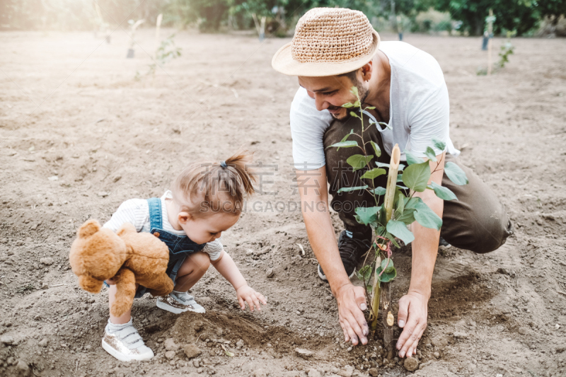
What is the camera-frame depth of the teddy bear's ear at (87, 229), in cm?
116.7
